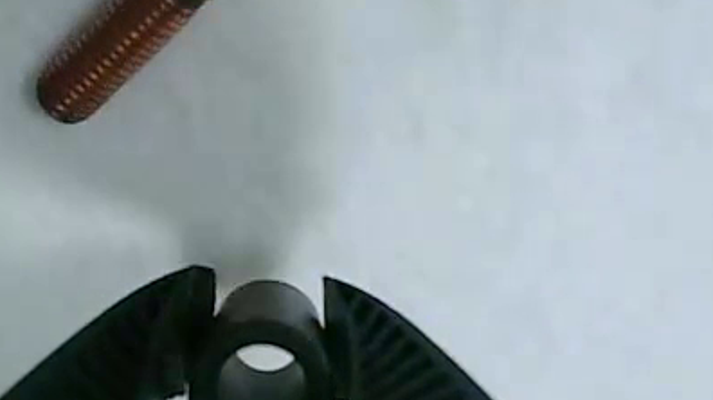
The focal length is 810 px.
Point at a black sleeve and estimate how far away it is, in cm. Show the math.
Pixel: (263, 375)
Endpoints: (185, 391), (327, 358)
Size in pixels = √((327 - 185)² + (391 - 358)²) = 146 px
Real size ≈ 2.1 cm
Distance from the camera = focal length × real size / size in pixels = 810 × 2.1 / 146 = 11.7 cm
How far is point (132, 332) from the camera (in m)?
0.115
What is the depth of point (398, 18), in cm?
12.7
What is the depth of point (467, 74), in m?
0.131
